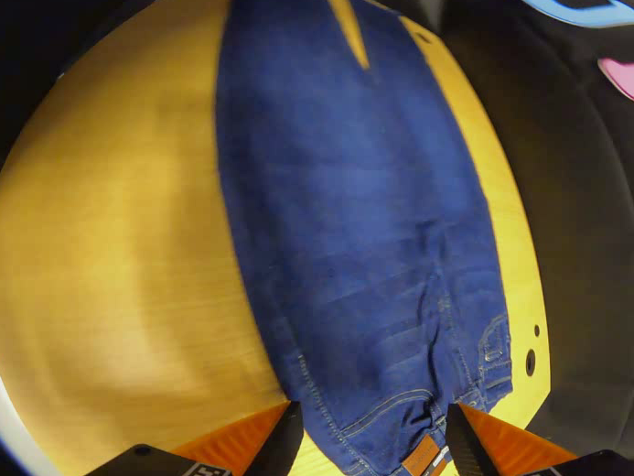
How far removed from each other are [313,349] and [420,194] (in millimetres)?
197

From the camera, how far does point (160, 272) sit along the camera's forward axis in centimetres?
13.9

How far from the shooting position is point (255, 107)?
19.9cm

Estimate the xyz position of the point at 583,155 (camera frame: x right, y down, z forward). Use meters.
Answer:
(0.503, -0.220, 0.381)

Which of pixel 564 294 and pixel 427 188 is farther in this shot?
pixel 564 294

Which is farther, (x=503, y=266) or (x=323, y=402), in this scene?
(x=503, y=266)

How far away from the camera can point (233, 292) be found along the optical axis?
157 millimetres

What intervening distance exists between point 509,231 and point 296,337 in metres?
0.444

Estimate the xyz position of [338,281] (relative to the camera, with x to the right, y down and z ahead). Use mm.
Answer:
(13, 32, 189)

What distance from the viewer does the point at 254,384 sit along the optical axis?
0.143 m

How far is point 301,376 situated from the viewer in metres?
0.153

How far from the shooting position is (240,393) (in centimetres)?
13.7

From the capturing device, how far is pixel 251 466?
0.066 metres

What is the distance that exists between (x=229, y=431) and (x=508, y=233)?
0.503 meters

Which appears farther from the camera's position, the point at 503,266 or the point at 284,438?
the point at 503,266

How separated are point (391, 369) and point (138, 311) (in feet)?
0.555

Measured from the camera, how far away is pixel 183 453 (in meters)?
0.069

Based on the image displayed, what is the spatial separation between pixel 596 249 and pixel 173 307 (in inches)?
25.31

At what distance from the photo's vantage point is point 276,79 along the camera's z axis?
0.219 meters

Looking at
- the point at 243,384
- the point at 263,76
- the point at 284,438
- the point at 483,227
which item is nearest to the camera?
the point at 284,438

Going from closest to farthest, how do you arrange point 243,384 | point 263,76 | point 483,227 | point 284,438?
point 284,438
point 243,384
point 263,76
point 483,227

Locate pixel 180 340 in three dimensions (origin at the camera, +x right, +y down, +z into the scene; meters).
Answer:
(-0.074, 0.056, 0.133)

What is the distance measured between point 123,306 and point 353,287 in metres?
0.144
